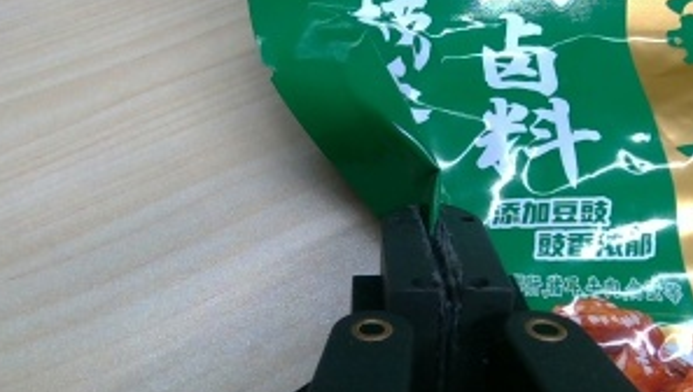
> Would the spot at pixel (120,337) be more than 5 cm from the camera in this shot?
Yep.
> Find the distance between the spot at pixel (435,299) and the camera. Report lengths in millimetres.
77
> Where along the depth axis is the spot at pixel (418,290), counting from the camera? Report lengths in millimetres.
77
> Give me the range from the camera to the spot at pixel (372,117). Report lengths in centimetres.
10.1
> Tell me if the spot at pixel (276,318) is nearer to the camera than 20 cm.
Yep.
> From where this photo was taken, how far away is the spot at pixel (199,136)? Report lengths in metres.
0.138
